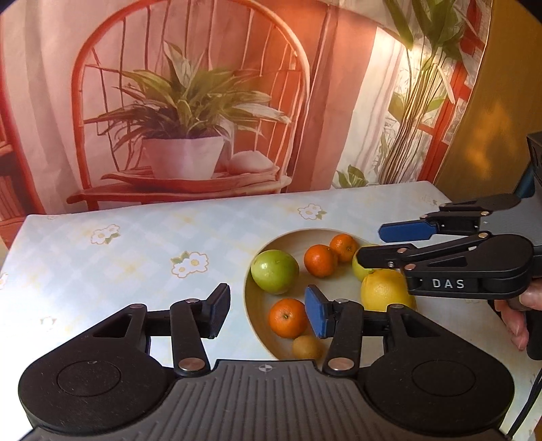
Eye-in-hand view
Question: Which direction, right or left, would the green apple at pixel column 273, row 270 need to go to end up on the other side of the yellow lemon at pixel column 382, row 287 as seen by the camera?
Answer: right

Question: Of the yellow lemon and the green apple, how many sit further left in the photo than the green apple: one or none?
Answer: none

